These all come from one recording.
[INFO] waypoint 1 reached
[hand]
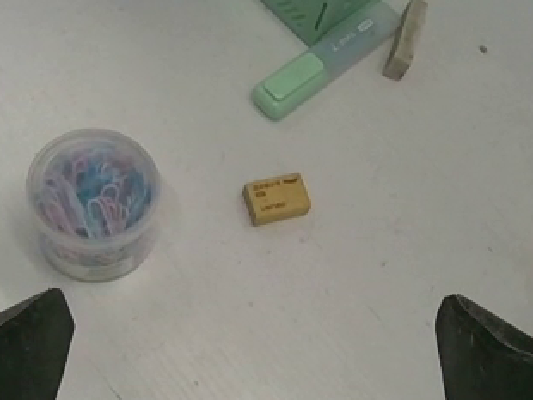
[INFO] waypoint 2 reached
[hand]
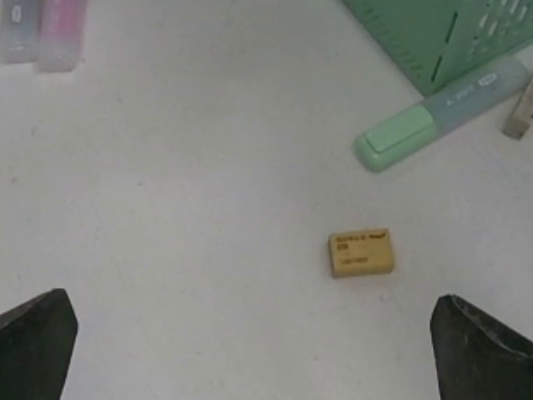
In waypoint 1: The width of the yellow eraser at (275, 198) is 24 mm.
